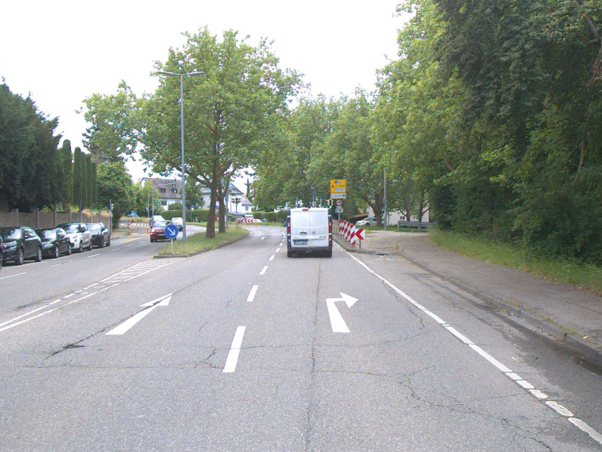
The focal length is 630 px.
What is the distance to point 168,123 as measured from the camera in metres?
38.3

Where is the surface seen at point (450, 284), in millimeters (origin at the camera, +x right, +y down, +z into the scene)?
(3712, 1383, 15590)

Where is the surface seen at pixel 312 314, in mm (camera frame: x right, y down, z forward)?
(195, 1380, 10421)

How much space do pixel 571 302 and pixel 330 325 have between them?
445cm

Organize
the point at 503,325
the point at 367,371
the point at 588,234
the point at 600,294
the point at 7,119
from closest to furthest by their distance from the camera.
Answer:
1. the point at 367,371
2. the point at 503,325
3. the point at 600,294
4. the point at 588,234
5. the point at 7,119

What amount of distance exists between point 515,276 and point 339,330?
793cm

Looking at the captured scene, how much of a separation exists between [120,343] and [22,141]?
28.4 meters

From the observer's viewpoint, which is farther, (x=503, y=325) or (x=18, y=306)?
(x=18, y=306)

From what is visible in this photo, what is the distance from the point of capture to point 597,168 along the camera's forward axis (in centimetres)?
1233

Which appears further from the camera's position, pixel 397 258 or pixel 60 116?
pixel 60 116

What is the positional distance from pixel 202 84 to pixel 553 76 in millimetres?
27707

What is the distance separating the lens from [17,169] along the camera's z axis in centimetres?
3423

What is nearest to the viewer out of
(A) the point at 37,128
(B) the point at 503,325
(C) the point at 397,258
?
(B) the point at 503,325

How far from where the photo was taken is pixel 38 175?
127 feet

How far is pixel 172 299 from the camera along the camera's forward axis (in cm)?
1259

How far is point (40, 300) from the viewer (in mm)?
13054

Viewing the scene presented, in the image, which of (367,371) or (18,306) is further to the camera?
(18,306)

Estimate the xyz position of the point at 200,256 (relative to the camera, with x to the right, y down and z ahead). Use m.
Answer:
(-4.21, 1.23, 26.55)

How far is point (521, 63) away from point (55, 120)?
32.3 m

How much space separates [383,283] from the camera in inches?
609

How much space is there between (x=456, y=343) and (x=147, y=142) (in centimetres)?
3175

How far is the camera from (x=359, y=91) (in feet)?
260

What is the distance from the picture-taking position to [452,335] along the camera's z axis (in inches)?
340
